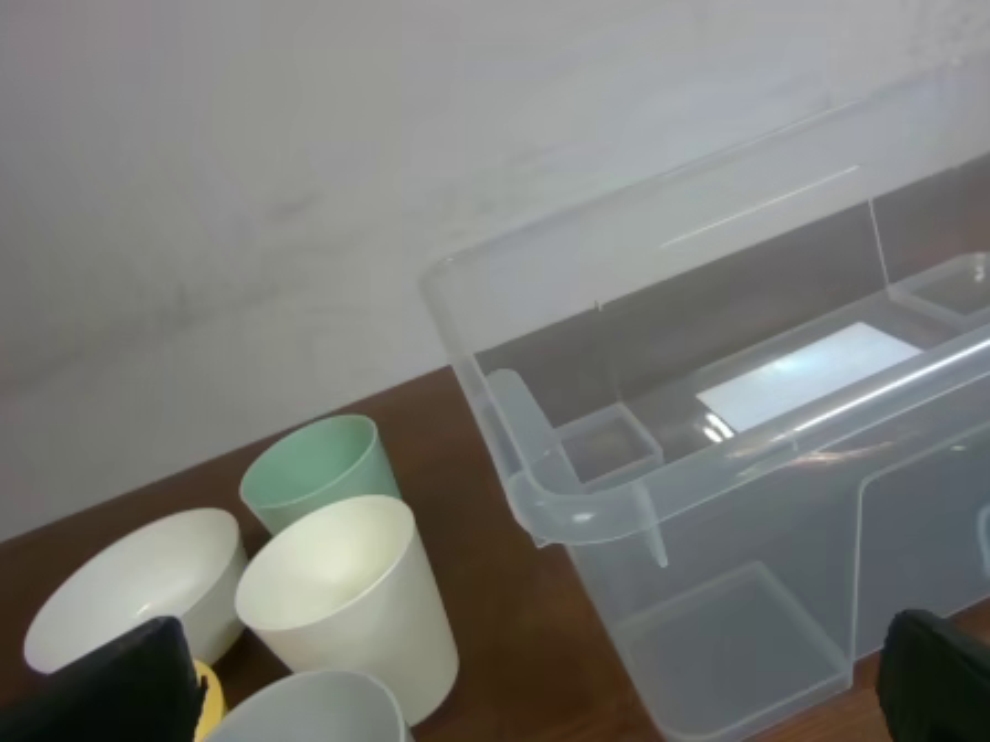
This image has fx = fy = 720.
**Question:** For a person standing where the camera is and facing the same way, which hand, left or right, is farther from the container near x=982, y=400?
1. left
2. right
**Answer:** 1

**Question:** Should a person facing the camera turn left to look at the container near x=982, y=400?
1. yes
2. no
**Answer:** 1

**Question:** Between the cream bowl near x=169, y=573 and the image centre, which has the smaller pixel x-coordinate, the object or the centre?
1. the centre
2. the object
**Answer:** 2

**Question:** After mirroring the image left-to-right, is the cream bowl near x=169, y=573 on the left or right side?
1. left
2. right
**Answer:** 2

